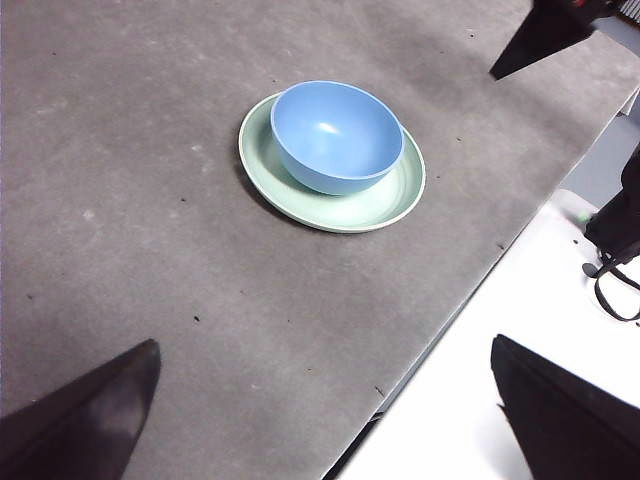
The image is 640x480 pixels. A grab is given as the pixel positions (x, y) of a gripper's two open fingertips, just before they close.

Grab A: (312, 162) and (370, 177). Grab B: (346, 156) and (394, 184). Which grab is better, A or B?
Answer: B

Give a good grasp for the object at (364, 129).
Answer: [[335, 151], [407, 145]]

